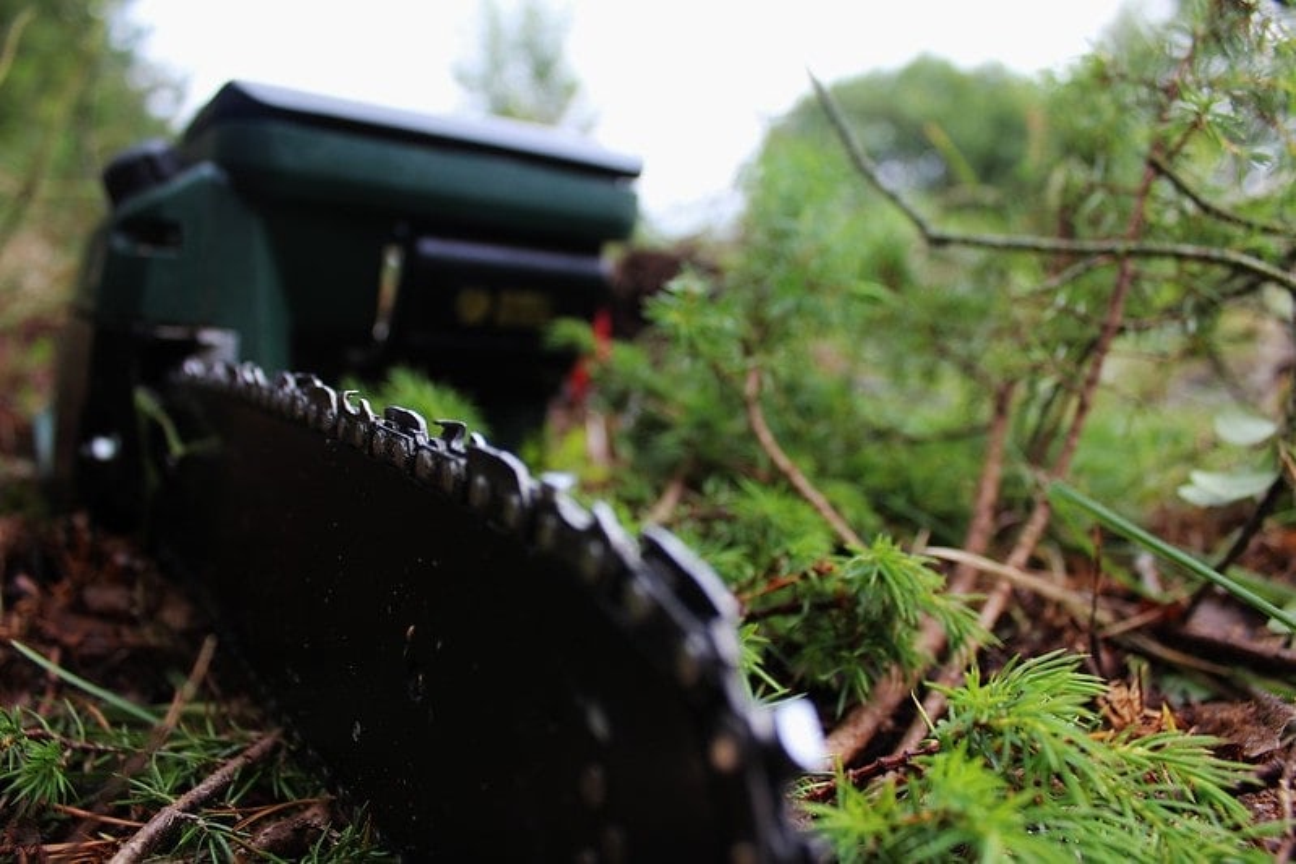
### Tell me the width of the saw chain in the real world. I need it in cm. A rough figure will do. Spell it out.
Eight centimetres.

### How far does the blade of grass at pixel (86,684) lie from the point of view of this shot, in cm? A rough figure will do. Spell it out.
Thirty-six centimetres.

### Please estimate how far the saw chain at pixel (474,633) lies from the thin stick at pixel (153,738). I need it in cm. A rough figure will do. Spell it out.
Fourteen centimetres.

